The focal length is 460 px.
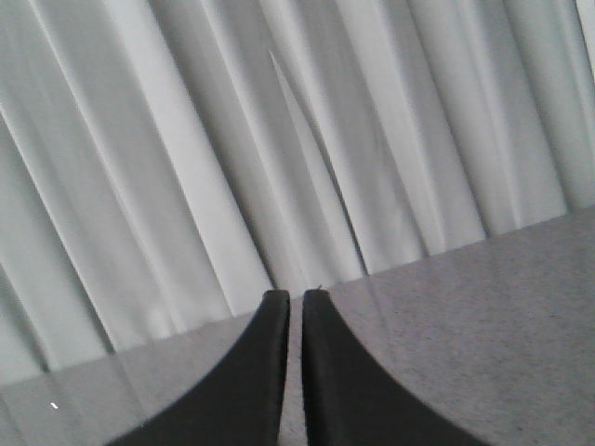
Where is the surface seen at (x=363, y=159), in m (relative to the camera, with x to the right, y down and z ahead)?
(0.119, -0.087, 0.812)

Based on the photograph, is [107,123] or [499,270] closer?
[499,270]

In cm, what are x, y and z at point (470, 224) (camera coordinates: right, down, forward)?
(31.7, 2.9, 83.3)

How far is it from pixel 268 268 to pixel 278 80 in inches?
13.23

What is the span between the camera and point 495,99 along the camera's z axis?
0.76 m

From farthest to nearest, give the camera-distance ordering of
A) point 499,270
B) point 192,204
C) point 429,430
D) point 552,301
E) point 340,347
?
point 192,204 → point 499,270 → point 552,301 → point 340,347 → point 429,430

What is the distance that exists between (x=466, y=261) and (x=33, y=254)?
30.11 inches

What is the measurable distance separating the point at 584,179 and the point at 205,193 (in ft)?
2.14

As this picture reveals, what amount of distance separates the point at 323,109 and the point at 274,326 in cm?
71.2

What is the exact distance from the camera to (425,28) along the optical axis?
2.466 ft

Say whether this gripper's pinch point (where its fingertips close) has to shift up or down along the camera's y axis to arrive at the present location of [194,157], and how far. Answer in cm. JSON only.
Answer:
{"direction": "up", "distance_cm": 11.8}

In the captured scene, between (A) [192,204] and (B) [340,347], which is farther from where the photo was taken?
(A) [192,204]

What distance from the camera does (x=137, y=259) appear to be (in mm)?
867

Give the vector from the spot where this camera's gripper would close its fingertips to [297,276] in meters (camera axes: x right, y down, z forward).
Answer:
(0.003, 0.098, 0.738)

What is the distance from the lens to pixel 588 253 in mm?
633

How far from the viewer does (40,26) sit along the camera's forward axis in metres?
0.75

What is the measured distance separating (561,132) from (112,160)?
0.77m

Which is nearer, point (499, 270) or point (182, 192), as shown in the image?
point (499, 270)

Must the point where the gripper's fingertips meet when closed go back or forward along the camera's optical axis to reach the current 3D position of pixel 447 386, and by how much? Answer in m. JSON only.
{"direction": "forward", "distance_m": 0.368}

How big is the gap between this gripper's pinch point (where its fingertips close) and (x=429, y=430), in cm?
6.2

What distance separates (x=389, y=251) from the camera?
850mm

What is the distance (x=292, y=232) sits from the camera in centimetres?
84.5

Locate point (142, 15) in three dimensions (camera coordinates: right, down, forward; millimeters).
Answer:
(-240, -304, 724)

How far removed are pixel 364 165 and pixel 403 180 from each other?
7.9 centimetres

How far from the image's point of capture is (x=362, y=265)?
0.85 m

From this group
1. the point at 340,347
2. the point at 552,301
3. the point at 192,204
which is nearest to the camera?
the point at 340,347

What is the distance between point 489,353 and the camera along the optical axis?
515 mm
